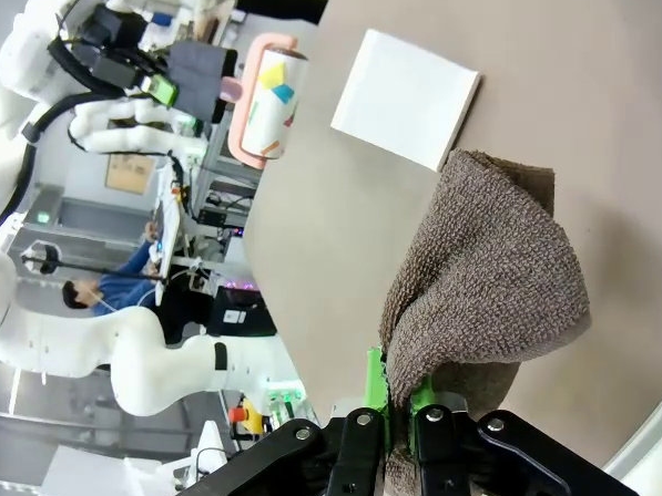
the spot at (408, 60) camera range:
34 cm
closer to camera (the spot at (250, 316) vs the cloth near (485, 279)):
The cloth near (485, 279)
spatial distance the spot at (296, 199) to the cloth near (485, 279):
54 cm
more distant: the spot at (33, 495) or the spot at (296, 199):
The spot at (33, 495)
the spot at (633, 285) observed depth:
21 cm
